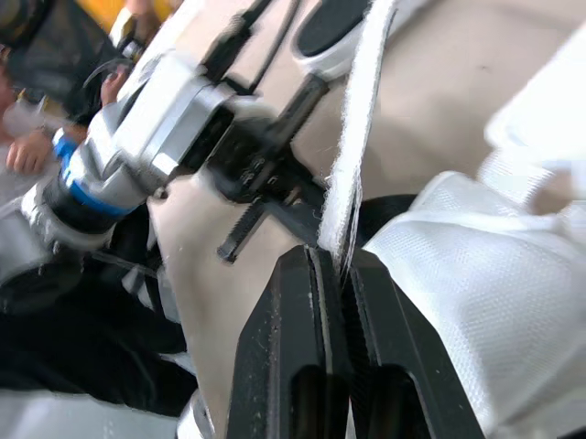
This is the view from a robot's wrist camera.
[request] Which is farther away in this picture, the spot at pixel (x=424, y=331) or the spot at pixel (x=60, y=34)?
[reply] The farther one is the spot at pixel (x=60, y=34).
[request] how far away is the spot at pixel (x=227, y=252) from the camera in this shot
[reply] The spot at pixel (x=227, y=252) sits about 21.1 centimetres away.
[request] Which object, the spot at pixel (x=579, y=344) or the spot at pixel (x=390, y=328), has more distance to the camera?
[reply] The spot at pixel (x=579, y=344), I'd say.
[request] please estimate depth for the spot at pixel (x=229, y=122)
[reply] I'd estimate 16.6 centimetres.
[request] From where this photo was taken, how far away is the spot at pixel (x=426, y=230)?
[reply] 14.9 centimetres or so.
